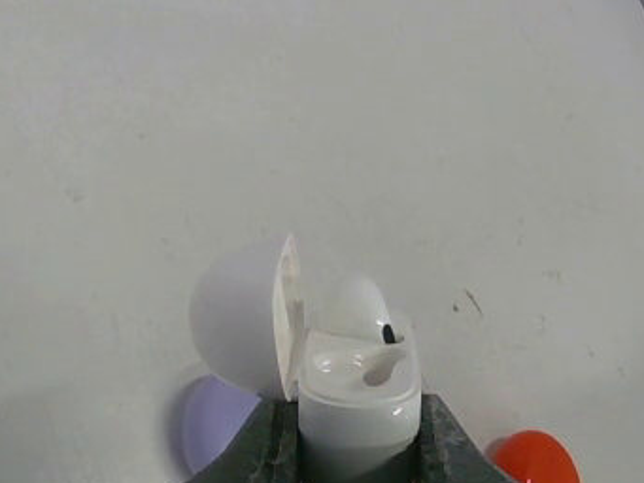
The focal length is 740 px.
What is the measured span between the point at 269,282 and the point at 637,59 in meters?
0.668

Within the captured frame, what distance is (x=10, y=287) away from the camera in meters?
0.230

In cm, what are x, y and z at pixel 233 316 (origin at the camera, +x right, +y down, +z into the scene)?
(-1.4, 1.2, 12.2)

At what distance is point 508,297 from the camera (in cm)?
39.2

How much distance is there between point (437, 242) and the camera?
14.72 inches

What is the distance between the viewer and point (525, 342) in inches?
15.09

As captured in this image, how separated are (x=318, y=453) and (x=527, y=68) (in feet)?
1.529

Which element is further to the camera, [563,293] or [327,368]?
[563,293]

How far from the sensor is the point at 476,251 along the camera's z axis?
1.286 ft

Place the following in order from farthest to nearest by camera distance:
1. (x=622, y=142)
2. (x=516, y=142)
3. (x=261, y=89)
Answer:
(x=622, y=142) → (x=516, y=142) → (x=261, y=89)

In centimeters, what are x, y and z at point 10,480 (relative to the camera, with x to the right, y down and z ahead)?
(-8.6, 6.6, 20.3)

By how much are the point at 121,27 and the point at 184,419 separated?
0.164 m

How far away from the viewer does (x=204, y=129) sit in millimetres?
311

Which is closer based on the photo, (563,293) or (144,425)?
(144,425)

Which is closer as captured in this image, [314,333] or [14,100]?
[314,333]

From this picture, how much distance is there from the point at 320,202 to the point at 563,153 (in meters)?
0.245

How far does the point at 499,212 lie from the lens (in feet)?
1.392

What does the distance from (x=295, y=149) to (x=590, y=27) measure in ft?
1.374

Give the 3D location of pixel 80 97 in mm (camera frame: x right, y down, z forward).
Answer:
(-87, -52, 280)

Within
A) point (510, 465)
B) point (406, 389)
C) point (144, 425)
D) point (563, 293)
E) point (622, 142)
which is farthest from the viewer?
point (622, 142)

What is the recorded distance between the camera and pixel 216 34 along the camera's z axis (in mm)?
342

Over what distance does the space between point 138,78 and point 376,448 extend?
0.739 feet

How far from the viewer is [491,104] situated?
47.4 centimetres
